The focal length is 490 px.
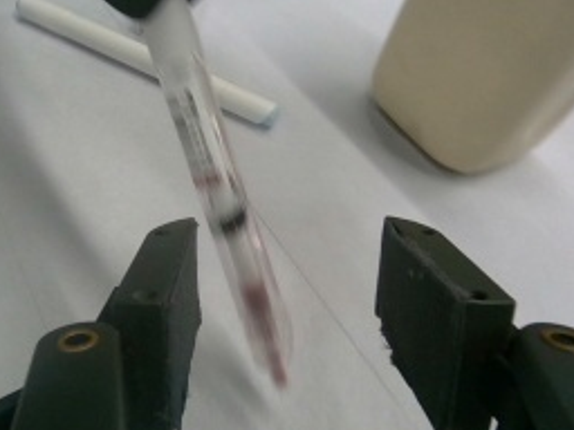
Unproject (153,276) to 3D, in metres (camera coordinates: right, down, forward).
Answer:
(-0.022, 0.010, 0.079)

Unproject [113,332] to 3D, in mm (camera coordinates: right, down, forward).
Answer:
(-25, 17, 68)

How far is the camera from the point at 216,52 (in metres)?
0.272

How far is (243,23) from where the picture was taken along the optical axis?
0.298 meters

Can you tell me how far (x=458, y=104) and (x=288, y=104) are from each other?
83mm

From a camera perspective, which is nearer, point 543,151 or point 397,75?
point 397,75

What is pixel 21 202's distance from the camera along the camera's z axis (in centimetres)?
17.7

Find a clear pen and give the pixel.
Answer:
[220, 187]

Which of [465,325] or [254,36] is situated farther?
[254,36]

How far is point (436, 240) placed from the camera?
94 mm

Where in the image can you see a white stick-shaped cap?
(142, 57)

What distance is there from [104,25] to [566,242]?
0.863 ft

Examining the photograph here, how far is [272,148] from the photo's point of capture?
9.16 inches

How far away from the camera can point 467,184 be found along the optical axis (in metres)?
0.253

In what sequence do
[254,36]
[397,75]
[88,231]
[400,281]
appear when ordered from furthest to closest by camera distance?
[254,36], [397,75], [88,231], [400,281]

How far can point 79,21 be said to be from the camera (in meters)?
0.240

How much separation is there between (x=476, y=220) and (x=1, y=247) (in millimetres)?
204

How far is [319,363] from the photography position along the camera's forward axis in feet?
0.556

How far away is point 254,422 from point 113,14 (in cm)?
23.3
